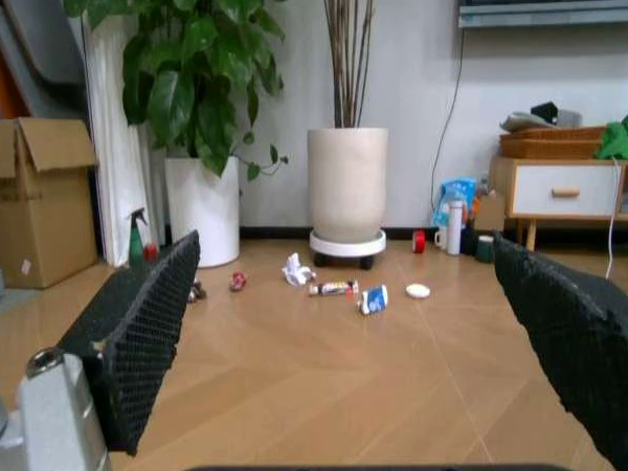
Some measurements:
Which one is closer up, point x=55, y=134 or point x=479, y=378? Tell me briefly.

The nearer one is point x=479, y=378.

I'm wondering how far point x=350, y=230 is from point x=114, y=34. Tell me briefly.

About 130 cm, straight-line.

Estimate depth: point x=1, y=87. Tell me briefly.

Approximately 169 cm.

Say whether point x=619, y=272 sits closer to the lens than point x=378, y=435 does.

No

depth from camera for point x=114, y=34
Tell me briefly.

156 cm, roughly.

